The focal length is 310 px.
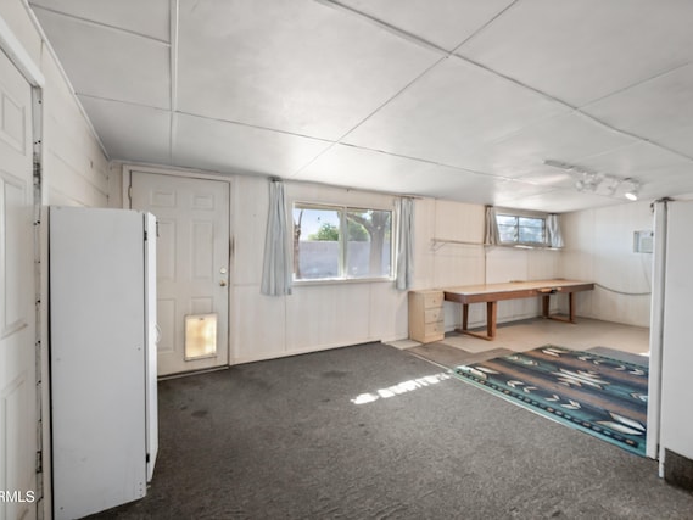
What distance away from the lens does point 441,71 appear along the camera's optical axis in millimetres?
1623

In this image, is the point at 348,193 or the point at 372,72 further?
the point at 348,193

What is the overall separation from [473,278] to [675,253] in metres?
3.76

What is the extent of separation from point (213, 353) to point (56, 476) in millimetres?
1993

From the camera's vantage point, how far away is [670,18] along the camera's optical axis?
50.9 inches

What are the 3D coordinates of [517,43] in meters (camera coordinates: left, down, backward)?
(-0.77, -0.99, -1.42)

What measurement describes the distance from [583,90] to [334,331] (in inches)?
138

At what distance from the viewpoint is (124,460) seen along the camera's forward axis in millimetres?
1584

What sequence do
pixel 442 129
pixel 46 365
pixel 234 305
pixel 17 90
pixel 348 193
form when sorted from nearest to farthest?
pixel 17 90 → pixel 46 365 → pixel 442 129 → pixel 234 305 → pixel 348 193

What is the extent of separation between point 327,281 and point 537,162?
108 inches

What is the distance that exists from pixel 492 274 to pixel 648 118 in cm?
412

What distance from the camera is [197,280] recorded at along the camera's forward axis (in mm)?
3359

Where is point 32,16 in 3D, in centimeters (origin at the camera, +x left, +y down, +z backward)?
(127, -99, -120)

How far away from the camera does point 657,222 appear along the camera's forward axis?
211cm

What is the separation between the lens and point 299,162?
3.13 meters

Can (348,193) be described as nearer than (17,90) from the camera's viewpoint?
No

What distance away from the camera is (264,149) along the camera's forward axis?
2.72 metres

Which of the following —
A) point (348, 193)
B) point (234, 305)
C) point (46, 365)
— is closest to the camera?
point (46, 365)

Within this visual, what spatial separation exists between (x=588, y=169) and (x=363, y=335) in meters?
3.39

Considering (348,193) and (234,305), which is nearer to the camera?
(234,305)

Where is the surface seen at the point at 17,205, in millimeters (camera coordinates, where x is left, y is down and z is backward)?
(1315, -218, -1180)

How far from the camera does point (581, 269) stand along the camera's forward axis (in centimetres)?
679

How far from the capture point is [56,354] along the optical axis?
144 cm
